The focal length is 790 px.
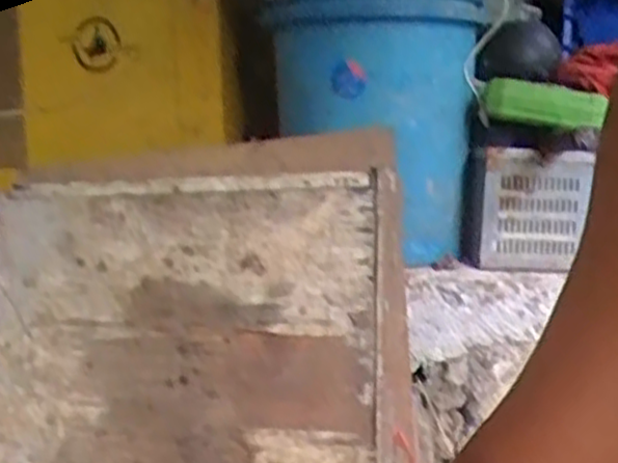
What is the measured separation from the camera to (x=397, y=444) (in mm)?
854

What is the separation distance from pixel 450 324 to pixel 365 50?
1.165 feet

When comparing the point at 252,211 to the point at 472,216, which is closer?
the point at 252,211

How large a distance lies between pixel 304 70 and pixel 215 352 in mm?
381

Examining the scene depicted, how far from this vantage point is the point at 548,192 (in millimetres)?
998

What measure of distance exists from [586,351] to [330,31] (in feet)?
2.410

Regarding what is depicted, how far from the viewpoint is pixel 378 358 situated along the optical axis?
2.677 ft

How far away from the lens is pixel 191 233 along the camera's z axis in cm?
90.0

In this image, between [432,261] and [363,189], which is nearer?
[363,189]

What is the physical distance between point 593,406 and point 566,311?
0.046 metres

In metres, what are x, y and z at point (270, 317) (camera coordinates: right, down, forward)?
(-0.042, 0.093, 0.856)

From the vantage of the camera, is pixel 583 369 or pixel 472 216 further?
pixel 472 216

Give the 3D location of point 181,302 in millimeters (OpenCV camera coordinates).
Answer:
(-145, 81, 899)

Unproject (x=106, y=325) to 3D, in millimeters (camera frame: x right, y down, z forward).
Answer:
(-235, 109, 925)

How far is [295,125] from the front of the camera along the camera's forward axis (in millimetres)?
1017

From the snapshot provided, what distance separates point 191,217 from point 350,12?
32.2 cm

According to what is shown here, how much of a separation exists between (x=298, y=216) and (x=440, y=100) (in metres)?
0.271

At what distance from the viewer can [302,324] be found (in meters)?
0.849

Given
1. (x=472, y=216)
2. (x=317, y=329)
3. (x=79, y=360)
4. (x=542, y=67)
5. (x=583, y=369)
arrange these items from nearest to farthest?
(x=583, y=369) → (x=317, y=329) → (x=79, y=360) → (x=472, y=216) → (x=542, y=67)

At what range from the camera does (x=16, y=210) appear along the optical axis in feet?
3.342

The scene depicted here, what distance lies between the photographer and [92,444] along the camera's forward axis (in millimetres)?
905

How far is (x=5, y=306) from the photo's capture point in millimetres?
978

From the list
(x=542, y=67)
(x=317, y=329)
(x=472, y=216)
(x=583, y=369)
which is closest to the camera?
(x=583, y=369)
